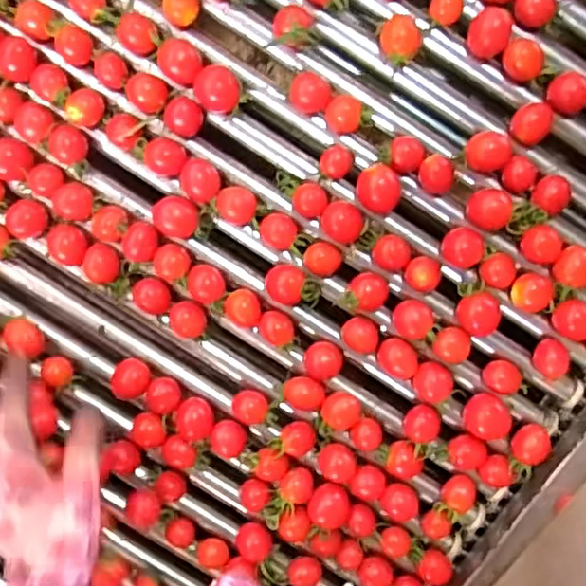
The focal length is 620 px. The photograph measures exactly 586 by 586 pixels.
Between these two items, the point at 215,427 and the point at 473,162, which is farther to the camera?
the point at 215,427

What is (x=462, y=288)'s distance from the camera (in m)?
0.449

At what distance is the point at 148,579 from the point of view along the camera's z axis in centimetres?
51.6

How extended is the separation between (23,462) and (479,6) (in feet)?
1.418

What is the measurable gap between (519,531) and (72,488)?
32.2 centimetres

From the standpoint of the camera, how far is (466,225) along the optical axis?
44.8 centimetres

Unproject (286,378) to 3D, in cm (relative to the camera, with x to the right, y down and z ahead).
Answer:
(-0.5, 6.8, 48.8)

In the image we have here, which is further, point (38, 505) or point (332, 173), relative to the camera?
point (332, 173)

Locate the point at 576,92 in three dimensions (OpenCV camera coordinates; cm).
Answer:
(19.1, -13.5, 41.6)

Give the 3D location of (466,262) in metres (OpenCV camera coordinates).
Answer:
(0.124, -0.022, 0.442)

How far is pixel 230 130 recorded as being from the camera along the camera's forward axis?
455 mm

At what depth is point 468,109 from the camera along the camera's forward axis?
44.2cm

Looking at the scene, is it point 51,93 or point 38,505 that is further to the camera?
point 51,93

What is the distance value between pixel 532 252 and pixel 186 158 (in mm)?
258

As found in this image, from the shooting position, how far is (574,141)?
43.8 centimetres

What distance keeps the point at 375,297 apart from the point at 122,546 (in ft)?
0.988

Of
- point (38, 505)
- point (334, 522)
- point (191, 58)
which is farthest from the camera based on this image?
point (334, 522)

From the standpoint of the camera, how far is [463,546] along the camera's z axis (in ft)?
1.680

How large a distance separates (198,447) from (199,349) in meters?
0.075

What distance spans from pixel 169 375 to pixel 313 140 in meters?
0.212

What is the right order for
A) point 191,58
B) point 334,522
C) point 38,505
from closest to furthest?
point 38,505 → point 191,58 → point 334,522

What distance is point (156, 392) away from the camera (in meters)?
0.480

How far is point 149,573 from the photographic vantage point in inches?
20.55
